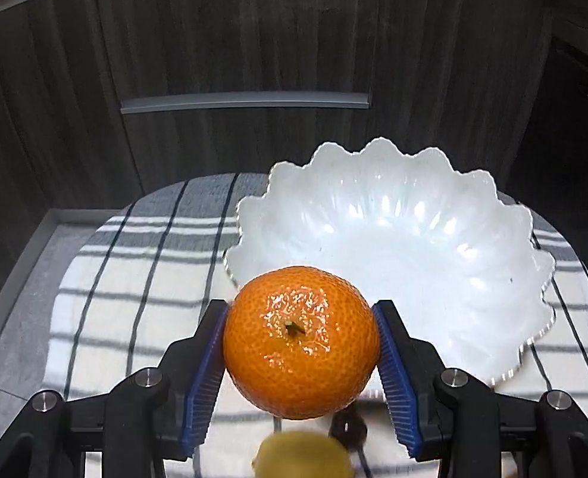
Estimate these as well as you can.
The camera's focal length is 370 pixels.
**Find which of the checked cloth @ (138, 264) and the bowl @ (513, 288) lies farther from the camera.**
Of the checked cloth @ (138, 264) and the bowl @ (513, 288), the one farther from the camera is the checked cloth.

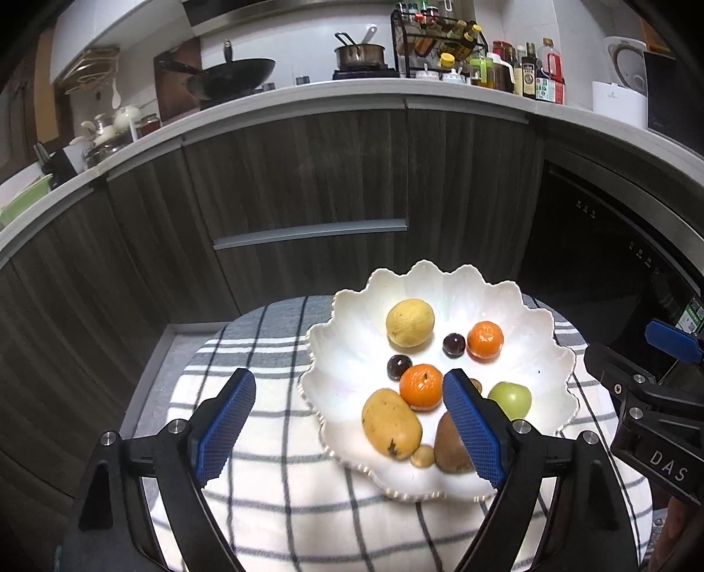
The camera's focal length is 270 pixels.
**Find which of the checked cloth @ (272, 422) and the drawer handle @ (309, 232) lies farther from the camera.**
Of the checked cloth @ (272, 422) and the drawer handle @ (309, 232), the one farther from the camera is the drawer handle.

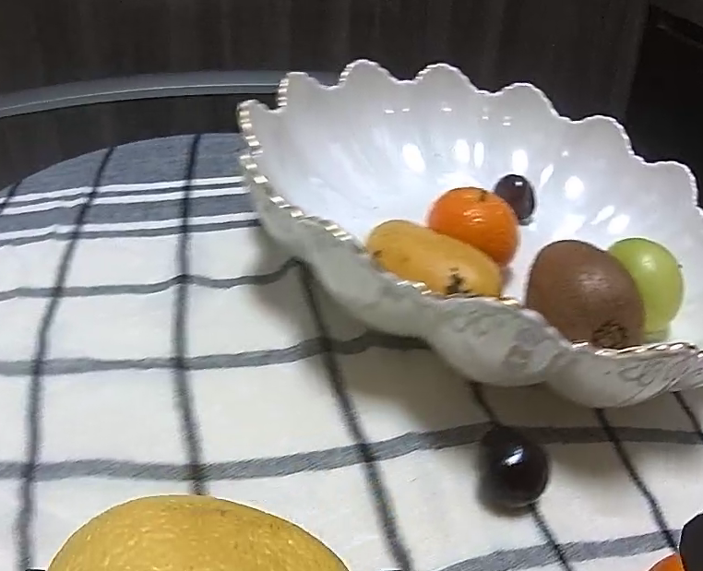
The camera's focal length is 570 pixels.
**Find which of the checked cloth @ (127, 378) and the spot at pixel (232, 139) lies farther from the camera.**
Of the checked cloth @ (127, 378) and the spot at pixel (232, 139), the one farther from the camera is the spot at pixel (232, 139).

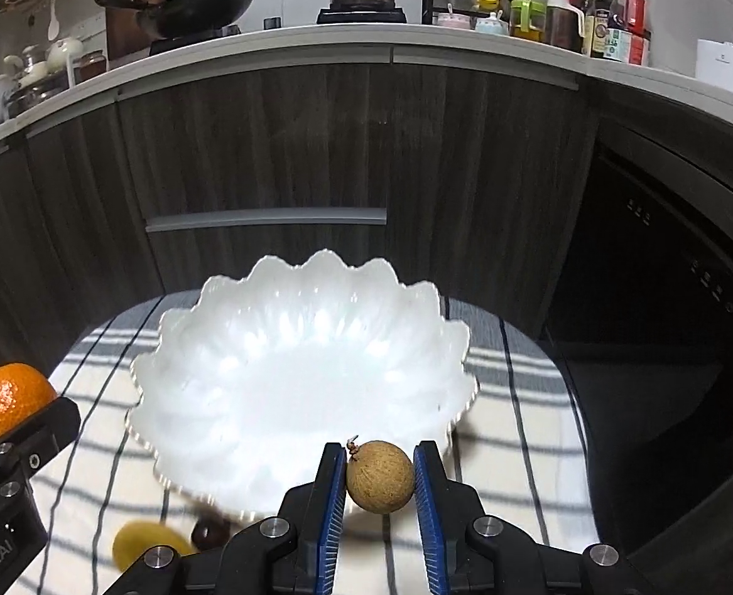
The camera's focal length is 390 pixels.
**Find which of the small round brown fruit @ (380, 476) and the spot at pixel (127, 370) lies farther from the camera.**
Of the small round brown fruit @ (380, 476) and the spot at pixel (127, 370), the one farther from the camera is the spot at pixel (127, 370).

